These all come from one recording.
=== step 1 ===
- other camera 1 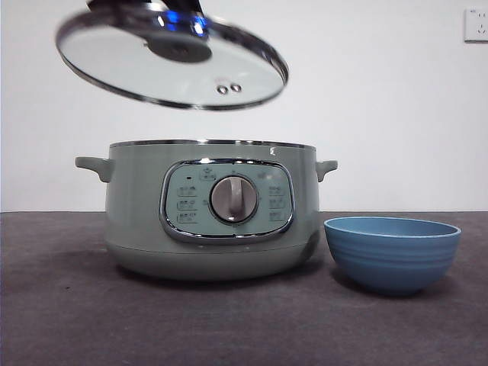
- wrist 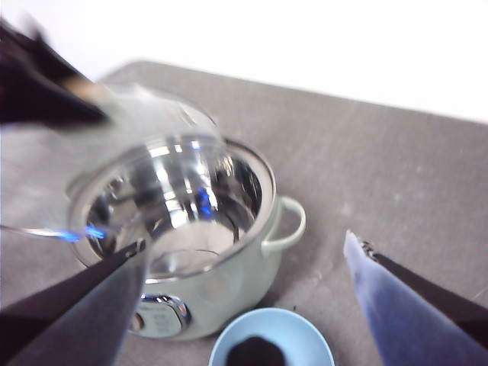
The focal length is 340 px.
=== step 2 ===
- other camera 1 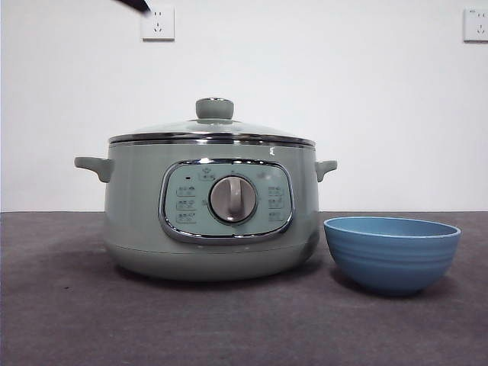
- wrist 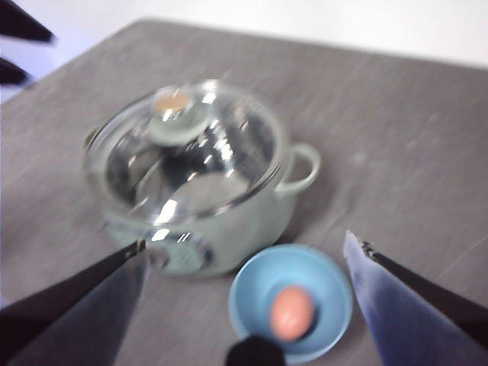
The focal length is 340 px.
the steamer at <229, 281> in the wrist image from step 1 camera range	13.6 inches
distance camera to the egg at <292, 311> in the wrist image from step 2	14.1 inches
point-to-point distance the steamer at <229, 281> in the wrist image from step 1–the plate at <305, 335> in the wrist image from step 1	4.0 inches
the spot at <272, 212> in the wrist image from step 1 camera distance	14.5 inches
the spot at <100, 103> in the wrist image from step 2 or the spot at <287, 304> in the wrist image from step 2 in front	The spot at <287, 304> in the wrist image from step 2
